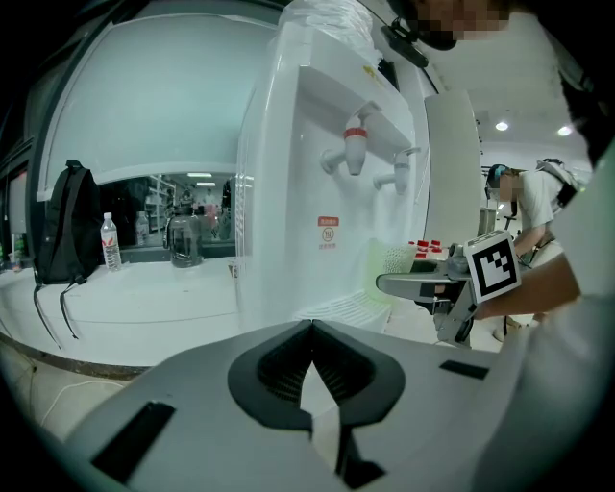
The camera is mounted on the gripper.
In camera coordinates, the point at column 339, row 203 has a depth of 7.5 inches.
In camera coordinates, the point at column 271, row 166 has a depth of 4.8 inches.
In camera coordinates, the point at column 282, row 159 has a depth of 4.7 inches.
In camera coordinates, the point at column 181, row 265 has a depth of 16.4 inches.
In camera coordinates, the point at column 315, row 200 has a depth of 6.7 inches.
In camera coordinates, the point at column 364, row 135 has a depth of 4.8 inches.
